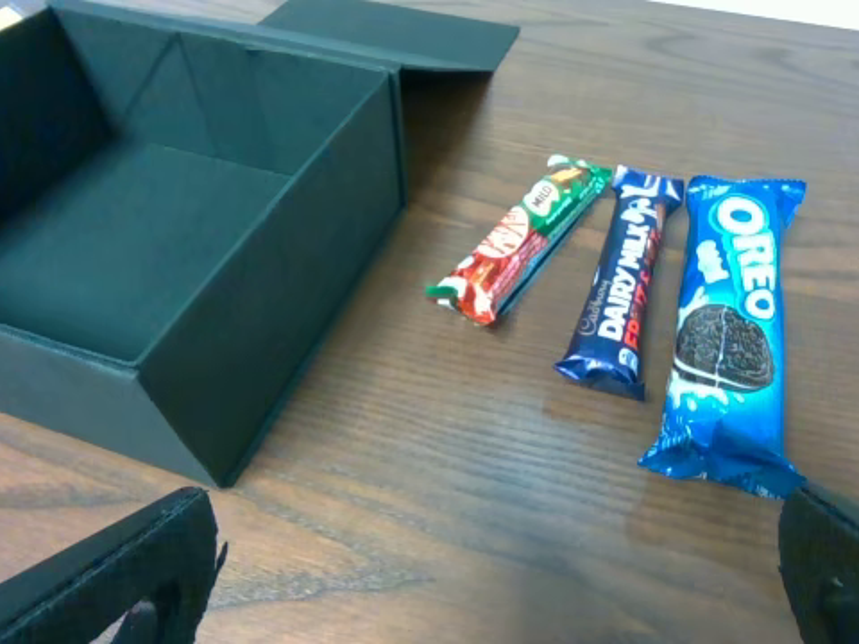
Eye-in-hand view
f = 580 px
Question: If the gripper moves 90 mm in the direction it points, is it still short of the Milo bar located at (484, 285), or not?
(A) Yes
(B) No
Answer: (A) Yes

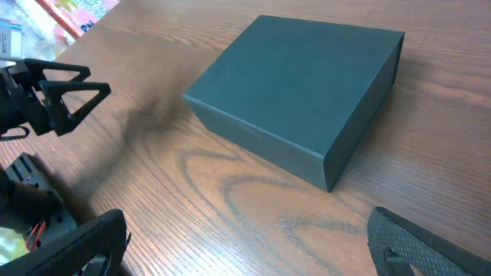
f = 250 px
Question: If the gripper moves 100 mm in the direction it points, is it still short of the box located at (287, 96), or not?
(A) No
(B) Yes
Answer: (B) Yes

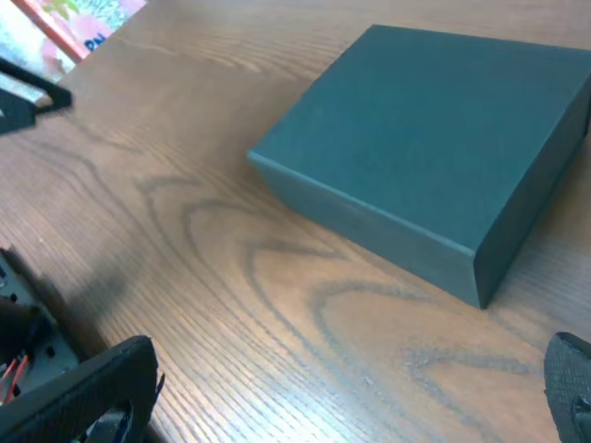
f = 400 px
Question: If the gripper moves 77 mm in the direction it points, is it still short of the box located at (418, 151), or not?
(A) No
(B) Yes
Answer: (B) Yes

